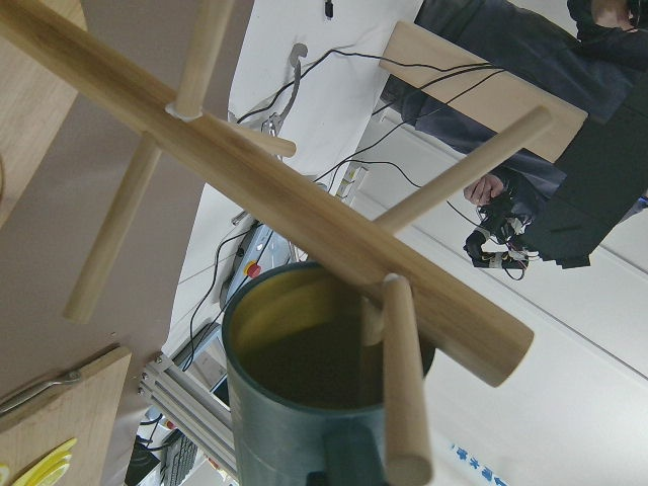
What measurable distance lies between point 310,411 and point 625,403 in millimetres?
2711

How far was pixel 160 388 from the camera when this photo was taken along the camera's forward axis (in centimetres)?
61.4

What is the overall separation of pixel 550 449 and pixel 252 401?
2875mm

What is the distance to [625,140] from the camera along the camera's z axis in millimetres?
822

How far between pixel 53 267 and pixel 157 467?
885 millimetres

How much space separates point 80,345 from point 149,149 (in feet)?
1.17

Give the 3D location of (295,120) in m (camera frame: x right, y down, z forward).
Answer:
(-0.051, -0.217, 0.818)

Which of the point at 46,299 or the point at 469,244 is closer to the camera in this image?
the point at 46,299

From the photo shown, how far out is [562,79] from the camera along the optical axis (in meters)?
1.14

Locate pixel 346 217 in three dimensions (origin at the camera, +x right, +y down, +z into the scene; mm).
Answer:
(8, -10, 171)

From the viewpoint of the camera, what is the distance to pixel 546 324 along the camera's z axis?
2.37 meters

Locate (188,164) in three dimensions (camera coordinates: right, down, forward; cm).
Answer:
(-5.4, -3.3, 18.8)

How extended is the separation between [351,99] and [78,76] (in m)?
0.83

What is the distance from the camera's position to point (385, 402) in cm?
10.5

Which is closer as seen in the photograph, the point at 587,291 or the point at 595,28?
the point at 595,28

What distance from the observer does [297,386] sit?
208mm

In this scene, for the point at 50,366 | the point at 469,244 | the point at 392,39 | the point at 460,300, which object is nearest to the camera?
the point at 460,300

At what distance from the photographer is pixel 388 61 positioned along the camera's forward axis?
3.196 feet

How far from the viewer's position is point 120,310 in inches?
19.57

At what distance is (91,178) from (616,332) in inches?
97.79

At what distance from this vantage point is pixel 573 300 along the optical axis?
228.3 cm

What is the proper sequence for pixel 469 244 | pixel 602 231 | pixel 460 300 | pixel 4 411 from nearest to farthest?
pixel 460 300 < pixel 4 411 < pixel 602 231 < pixel 469 244

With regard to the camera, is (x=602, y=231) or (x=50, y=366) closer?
(x=50, y=366)
